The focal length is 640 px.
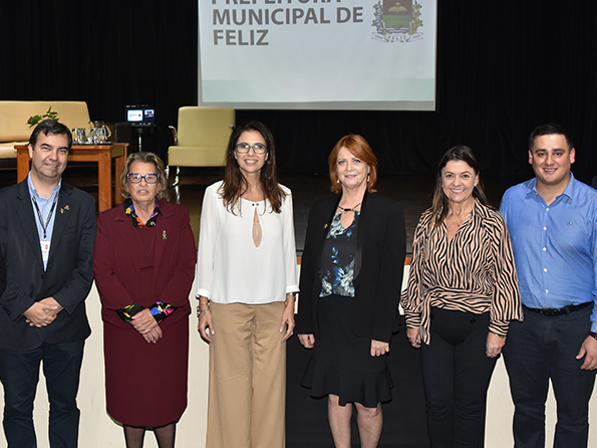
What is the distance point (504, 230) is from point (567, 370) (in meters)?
0.64

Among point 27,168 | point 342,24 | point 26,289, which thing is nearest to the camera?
point 26,289

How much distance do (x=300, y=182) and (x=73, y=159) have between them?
3328 millimetres

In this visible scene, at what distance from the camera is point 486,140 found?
874 centimetres

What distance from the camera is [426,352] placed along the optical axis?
252 centimetres

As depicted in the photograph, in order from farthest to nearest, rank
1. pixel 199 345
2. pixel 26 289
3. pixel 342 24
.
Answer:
pixel 342 24 → pixel 199 345 → pixel 26 289

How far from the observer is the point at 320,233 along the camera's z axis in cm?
254

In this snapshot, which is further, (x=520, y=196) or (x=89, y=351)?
(x=89, y=351)

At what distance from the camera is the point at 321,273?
2.54m

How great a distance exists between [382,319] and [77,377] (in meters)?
1.33

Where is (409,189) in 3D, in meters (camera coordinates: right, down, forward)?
(1.27, -0.40, 7.29)

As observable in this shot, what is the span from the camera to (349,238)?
2.51 meters

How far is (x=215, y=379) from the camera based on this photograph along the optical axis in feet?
8.83

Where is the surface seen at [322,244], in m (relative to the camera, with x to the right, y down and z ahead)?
(0.10, 0.08, 2.54)

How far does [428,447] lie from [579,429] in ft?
2.62

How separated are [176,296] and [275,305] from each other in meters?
0.40

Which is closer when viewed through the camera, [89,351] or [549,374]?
[549,374]

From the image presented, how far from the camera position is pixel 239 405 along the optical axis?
268cm

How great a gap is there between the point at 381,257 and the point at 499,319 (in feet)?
1.63

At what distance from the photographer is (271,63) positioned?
322 inches

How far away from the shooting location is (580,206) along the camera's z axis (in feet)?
8.15

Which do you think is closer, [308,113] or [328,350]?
[328,350]

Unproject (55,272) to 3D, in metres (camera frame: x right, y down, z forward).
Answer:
(-0.97, 0.19, 2.55)
